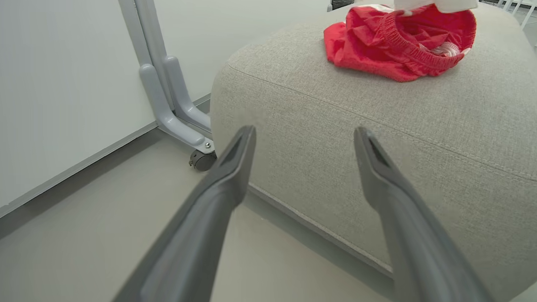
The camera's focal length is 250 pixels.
The estimated length of the crumpled red garment is 214 millimeters.
The crumpled red garment is roughly 91 millimeters across.
Of the seat and the grey wheeled frame leg, the one in front from the camera's view is the seat.
The segment joining the seat and the crumpled red garment has a length of 123 millimeters.
